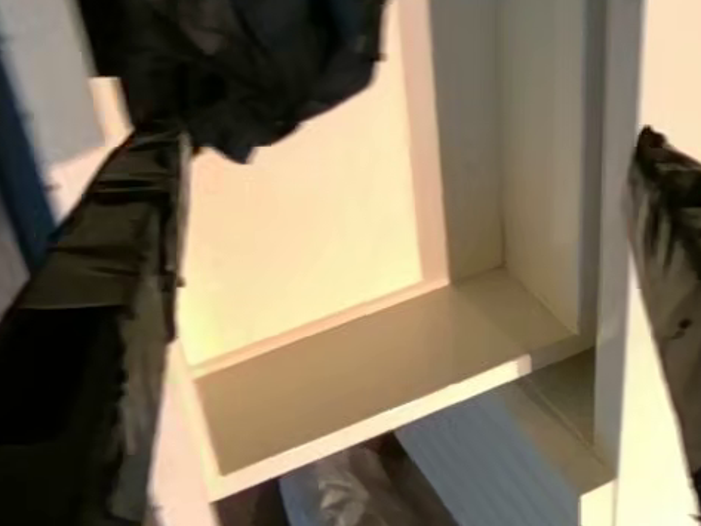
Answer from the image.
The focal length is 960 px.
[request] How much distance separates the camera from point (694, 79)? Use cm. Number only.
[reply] 32.2
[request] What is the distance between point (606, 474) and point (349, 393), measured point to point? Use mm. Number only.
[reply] 119
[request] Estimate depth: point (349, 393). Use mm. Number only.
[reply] 441
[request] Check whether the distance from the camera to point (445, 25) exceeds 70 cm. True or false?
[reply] False.
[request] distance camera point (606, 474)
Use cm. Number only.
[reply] 42.7
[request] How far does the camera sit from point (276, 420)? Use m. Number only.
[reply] 0.430
